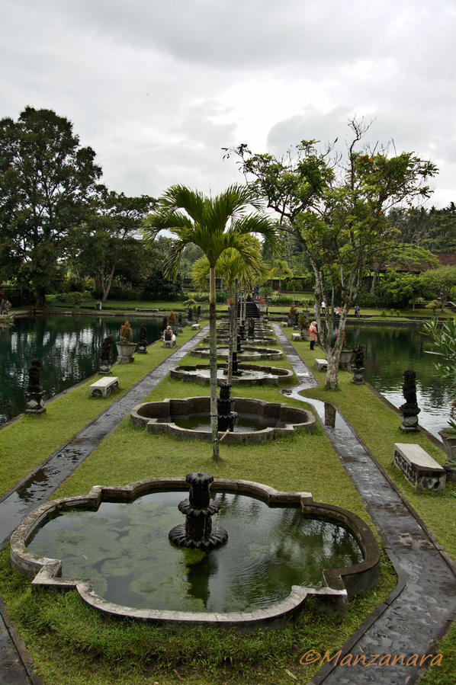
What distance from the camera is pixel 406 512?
6934 millimetres

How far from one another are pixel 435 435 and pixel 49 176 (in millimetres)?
42297

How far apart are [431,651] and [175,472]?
474 centimetres

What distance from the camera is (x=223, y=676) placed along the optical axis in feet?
12.7

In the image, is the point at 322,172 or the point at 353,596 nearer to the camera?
the point at 353,596

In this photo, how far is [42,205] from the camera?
44.0m

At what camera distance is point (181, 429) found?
1012 cm

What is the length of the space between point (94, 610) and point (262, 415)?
26.9 feet

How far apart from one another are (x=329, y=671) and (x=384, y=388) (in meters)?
14.8

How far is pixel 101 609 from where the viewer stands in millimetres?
4398

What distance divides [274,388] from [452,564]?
33.4 ft

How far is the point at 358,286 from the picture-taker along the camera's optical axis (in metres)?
14.6

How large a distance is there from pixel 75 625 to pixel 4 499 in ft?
10.7

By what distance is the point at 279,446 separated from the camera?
9.70 metres

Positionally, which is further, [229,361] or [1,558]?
[229,361]

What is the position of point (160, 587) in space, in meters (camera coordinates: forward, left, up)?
(5.09, 0.70, -2.55)

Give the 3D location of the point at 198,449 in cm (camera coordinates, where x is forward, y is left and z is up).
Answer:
(937, 56, -206)

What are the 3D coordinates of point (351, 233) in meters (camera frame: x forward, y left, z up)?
(13.94, -3.51, 3.11)

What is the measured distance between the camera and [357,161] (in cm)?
1362

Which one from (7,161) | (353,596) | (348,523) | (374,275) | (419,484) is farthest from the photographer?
(374,275)

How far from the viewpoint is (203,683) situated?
3816mm

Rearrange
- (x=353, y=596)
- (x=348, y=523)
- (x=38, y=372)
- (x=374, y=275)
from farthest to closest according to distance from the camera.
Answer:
(x=374, y=275) > (x=38, y=372) > (x=348, y=523) > (x=353, y=596)

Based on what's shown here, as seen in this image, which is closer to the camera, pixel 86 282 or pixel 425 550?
pixel 425 550
